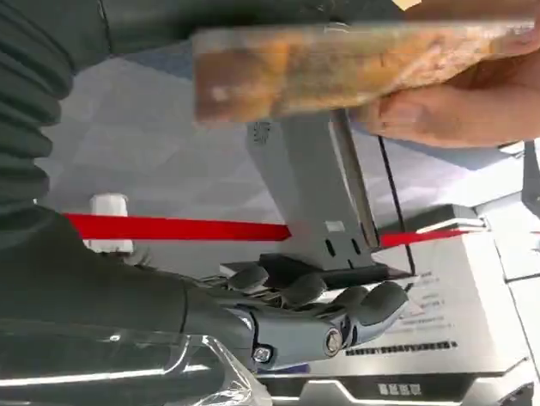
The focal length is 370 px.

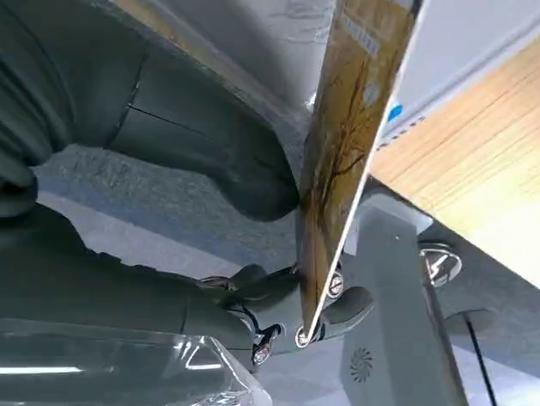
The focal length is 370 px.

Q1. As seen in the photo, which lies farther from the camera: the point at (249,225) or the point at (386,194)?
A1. the point at (249,225)

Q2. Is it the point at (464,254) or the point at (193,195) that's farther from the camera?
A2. the point at (464,254)

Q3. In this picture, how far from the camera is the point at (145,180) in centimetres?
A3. 115 cm

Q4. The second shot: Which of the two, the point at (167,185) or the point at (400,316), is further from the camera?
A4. the point at (167,185)

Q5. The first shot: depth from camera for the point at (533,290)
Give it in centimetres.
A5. 480 cm

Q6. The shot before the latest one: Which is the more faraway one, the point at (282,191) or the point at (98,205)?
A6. the point at (98,205)

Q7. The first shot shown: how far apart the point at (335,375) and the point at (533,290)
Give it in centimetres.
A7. 316 cm

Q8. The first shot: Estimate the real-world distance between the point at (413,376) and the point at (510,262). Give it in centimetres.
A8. 209 cm

